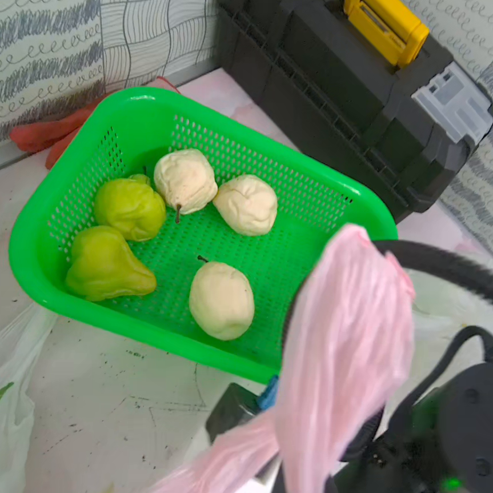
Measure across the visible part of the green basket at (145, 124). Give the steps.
Physical span: about 26.1 cm
Edge pixels: (150, 344), (254, 131)
Span in pixels = sqrt((254 - 150)^2 + (344 - 131)^2) = 237 px
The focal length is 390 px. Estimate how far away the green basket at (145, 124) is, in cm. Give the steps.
Distance from the camera = focal length * physical span / span in pixels = 390 * 26.1 / 237 = 42.9 cm
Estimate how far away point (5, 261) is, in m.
0.40
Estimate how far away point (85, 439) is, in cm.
36.9
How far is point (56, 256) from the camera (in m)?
0.37
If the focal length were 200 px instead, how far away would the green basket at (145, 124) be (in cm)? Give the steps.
Distance from the camera = focal length * physical span / span in pixels = 200 * 26.1 / 237 = 22.0 cm
